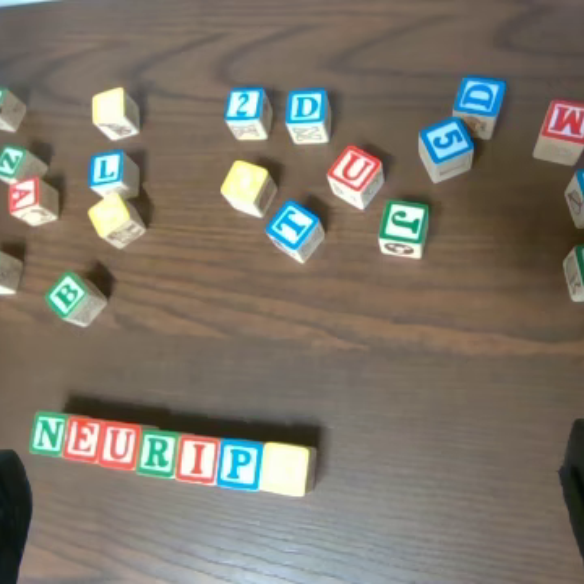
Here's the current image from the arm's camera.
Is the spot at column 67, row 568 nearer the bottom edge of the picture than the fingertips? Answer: yes
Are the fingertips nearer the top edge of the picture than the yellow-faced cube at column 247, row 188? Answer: no
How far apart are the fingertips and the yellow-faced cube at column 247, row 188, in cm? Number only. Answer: 33.0
